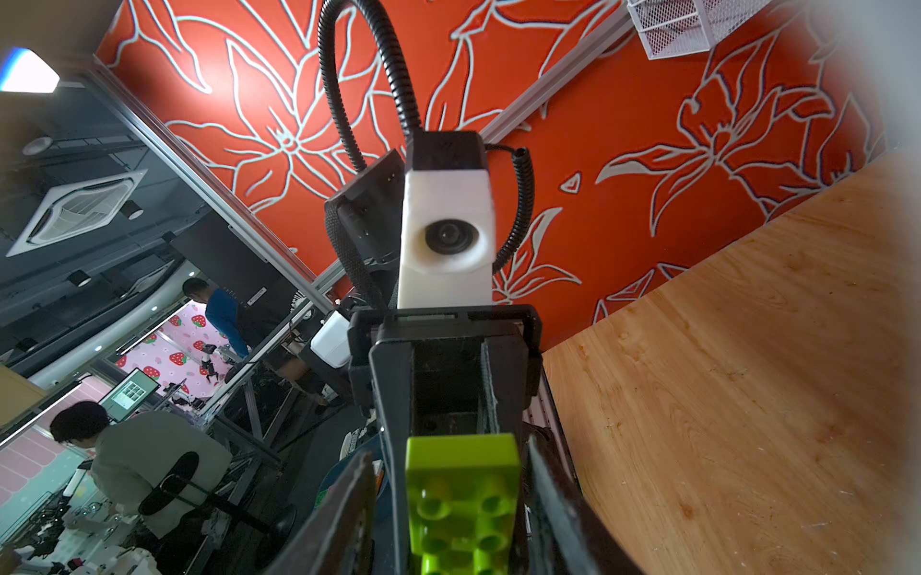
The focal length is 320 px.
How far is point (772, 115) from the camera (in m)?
0.567
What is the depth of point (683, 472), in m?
0.412
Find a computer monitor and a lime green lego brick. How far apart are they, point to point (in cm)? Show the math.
Computer monitor: at (135, 388), depth ≈ 252.5 cm
Lime green lego brick: at (462, 470), depth ≈ 8.0 cm
Offset in the image plane ≈ 258.7 cm
Depth offset = 252.5 - 8.0 = 244.5 cm
Distance = √(offset in the image plane² + depth offset²) = √(258.7² + 244.5²) = 356.0 cm
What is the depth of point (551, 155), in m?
0.596
